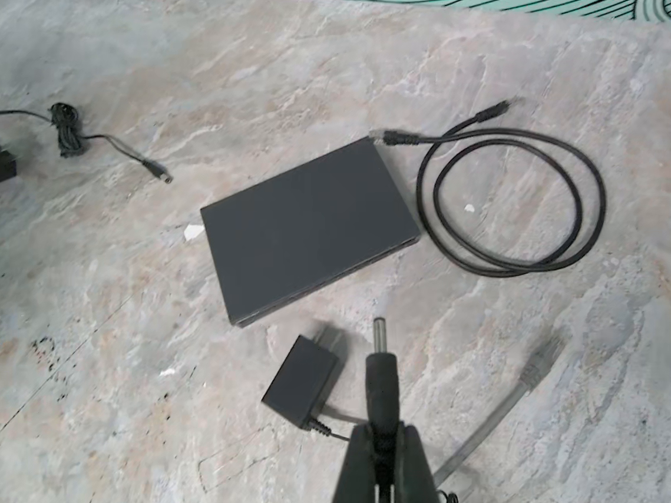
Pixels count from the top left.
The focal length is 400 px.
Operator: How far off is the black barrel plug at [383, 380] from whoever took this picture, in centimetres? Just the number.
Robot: 9
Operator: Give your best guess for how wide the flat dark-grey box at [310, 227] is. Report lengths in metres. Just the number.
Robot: 0.11
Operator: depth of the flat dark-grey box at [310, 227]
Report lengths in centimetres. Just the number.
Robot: 33
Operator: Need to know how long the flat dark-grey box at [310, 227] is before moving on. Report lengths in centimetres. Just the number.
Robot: 16
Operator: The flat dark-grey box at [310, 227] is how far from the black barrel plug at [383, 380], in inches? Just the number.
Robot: 10
